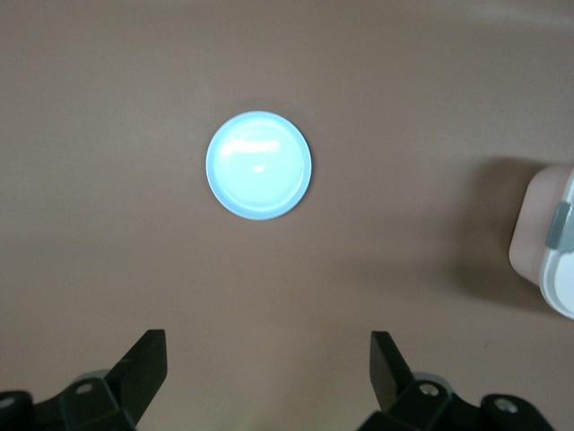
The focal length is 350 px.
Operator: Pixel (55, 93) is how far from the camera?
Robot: 63.4 centimeters.
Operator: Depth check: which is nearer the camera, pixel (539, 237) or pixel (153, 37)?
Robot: Pixel (539, 237).
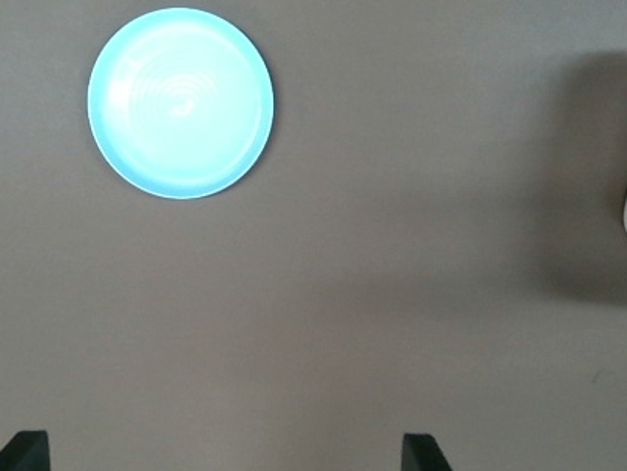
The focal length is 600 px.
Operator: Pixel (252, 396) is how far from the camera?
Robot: 66.4 centimeters.
